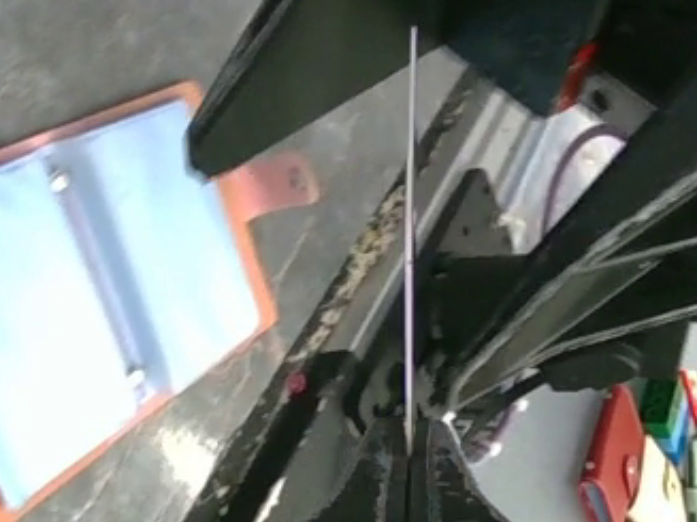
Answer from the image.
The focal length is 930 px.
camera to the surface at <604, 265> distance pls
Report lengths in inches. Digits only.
6.7
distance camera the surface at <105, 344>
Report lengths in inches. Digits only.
12.6
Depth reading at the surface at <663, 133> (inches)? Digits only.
6.1
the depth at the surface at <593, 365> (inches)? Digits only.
16.9
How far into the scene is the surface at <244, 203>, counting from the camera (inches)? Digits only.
15.3
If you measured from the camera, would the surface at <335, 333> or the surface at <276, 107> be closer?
surface at <276, 107>
